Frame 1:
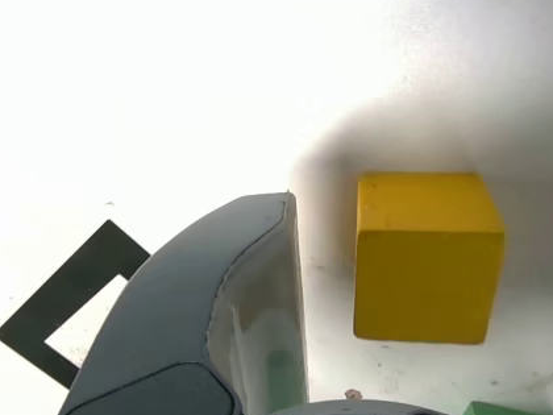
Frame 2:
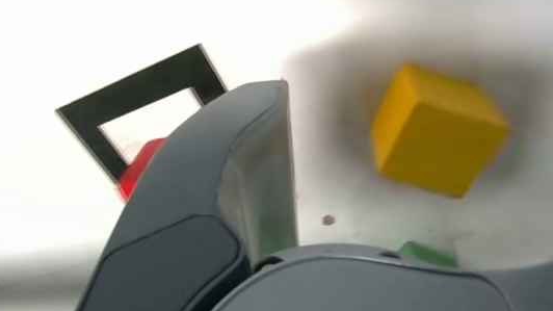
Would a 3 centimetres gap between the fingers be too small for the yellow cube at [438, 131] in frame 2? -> Yes
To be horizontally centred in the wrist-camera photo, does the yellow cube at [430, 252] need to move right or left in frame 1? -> Left
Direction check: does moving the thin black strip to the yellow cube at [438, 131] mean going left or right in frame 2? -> Right
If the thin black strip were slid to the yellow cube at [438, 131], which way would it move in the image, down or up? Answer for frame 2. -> Down
